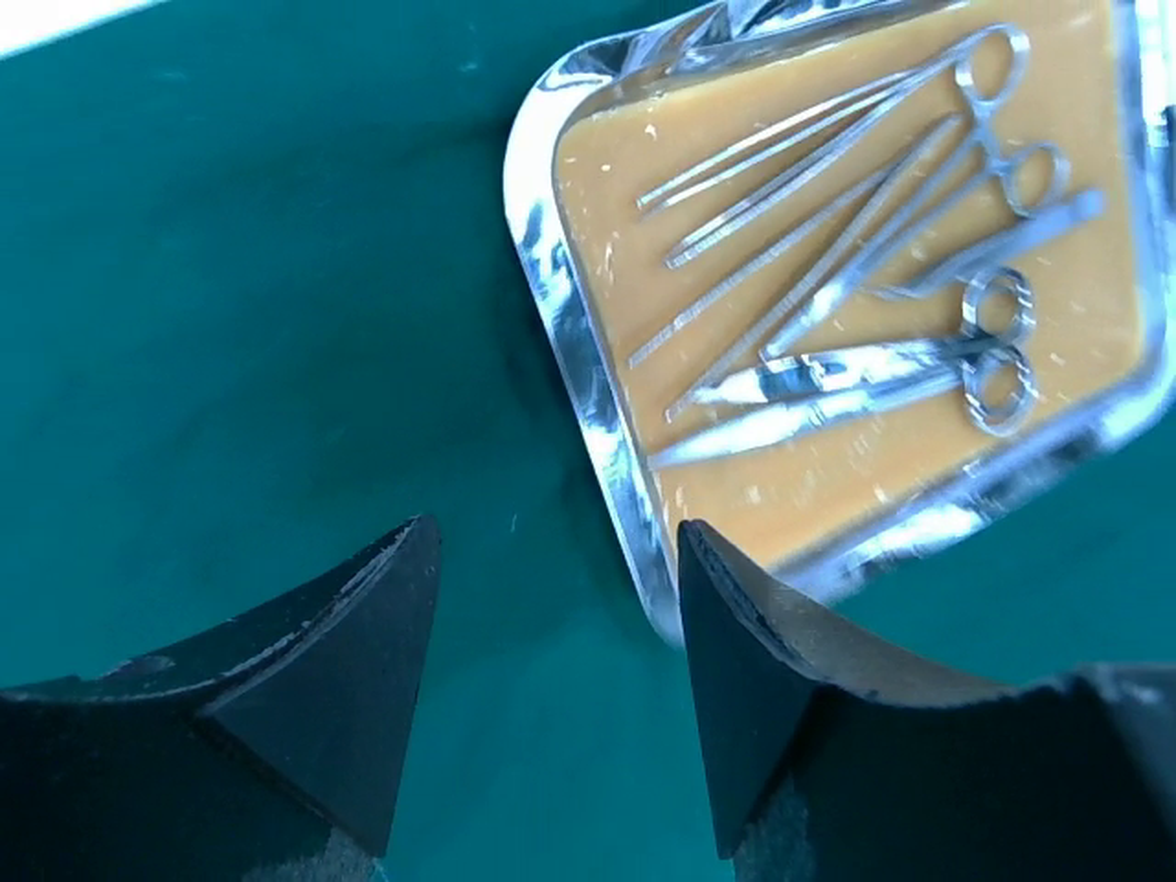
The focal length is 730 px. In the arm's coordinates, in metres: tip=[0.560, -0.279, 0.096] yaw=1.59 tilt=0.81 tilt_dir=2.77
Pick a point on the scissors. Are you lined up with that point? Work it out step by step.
Scissors: pixel (811, 394)
Where the gripper would land if it went straight down: (486, 475)
Error right in the image ≈ 0.110 m
Error up in the image ≈ 0.022 m
Image right, in the arm's axes = (cos(yaw), sin(yaw)) = (cos(1.59), sin(1.59)) = (-0.019, 1.000)
Image up, in the arm's axes = (-sin(yaw), cos(yaw)) = (-1.000, -0.019)
Move = error right × image right + error up × image up = 0.110 × (-0.019, 1.000) + 0.022 × (-1.000, -0.019) = (-0.024, 0.110) m
Target = tip + move = (0.560, -0.279) + (-0.024, 0.110) = (0.536, -0.169) m
Distance to move = √((-0.024)² + 0.110²) = 0.113 m
Lined up (within 0.02 m)? 0.113 ≥ 0.02, so no
